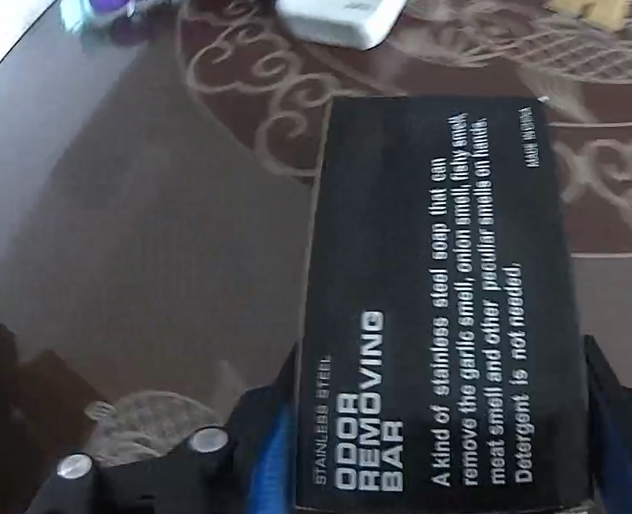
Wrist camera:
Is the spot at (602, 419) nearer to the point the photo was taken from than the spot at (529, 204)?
yes

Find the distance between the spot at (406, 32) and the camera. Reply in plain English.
Roughly 0.174 m from the viewpoint.

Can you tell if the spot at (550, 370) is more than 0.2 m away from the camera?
no

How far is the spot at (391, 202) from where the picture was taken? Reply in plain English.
Approximately 0.105 m.

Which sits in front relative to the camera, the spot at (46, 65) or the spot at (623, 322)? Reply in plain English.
The spot at (623, 322).

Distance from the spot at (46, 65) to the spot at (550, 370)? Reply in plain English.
My estimate is 0.287 m.

